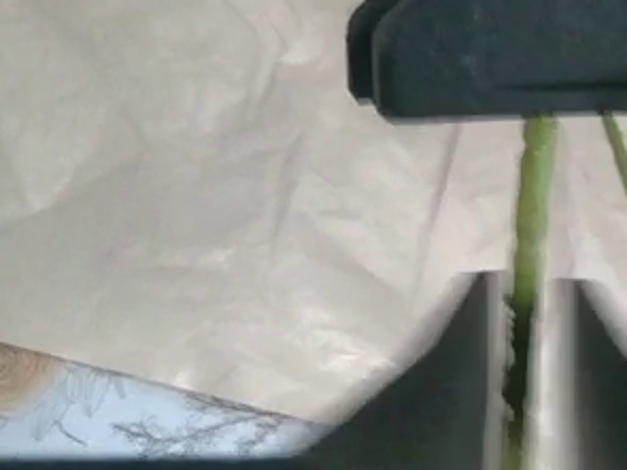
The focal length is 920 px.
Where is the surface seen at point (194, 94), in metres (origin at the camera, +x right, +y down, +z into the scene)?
(-0.045, -0.057, 0.389)

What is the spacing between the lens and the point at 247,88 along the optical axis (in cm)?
39.5

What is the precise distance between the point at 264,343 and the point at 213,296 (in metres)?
0.027

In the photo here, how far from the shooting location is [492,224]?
42.0 centimetres

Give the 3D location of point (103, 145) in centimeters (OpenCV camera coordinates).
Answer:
(-7.6, -3.4, 37.5)

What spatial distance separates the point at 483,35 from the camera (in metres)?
0.117

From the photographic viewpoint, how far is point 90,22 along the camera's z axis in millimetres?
381

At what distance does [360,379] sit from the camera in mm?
101

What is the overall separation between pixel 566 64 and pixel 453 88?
0.056 ft

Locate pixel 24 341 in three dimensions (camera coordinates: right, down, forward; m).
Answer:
(-0.096, 0.036, 0.355)

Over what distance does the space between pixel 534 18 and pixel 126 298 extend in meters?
0.271

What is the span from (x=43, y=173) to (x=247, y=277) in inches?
3.26

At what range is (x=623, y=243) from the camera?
1.454ft

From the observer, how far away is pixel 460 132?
1.390 ft

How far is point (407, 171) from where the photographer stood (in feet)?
1.348

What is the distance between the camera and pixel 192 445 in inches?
3.37

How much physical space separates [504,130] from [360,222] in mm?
89
